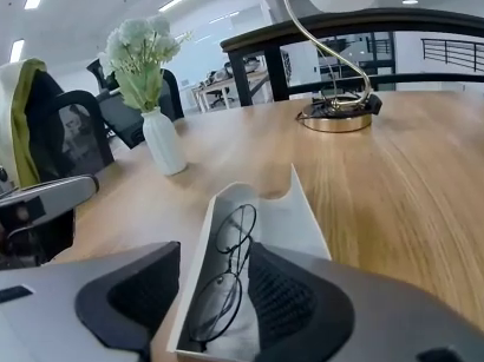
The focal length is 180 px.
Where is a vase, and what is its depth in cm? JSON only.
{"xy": [161, 133], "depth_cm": 30.8}
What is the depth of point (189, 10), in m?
4.124
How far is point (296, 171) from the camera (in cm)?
24.0
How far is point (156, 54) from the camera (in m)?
0.270
